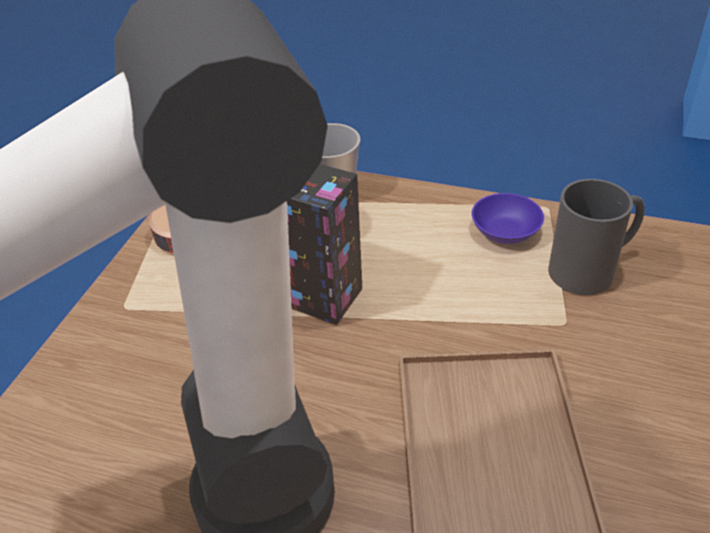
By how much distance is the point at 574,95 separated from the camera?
251.6 centimetres

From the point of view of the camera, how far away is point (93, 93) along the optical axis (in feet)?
1.362

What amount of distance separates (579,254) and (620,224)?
0.177 ft

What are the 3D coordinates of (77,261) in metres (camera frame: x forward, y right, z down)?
(2.001, -0.727, -0.013)

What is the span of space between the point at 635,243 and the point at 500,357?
25.9 centimetres

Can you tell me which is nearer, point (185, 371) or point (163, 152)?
point (163, 152)

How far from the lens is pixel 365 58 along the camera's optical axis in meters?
2.764

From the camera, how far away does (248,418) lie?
1.821 ft

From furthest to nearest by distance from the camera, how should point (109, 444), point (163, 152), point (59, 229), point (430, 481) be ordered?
point (109, 444) → point (430, 481) → point (59, 229) → point (163, 152)

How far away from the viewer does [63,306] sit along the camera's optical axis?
1.878 metres

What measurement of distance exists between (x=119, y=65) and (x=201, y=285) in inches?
5.41

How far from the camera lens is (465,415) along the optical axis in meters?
0.745

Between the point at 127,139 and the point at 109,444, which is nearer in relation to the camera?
the point at 127,139

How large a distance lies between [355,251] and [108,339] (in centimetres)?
28.9

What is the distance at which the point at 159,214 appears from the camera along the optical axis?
3.095 ft

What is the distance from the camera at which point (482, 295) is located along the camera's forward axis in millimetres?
867

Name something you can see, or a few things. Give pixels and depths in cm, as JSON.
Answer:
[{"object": "bowl", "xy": [507, 218], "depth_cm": 96.0}, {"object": "mug", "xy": [591, 240], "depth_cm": 80.7}]

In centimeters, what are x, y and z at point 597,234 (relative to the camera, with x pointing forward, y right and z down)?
(80.0, 25.5, -3.4)
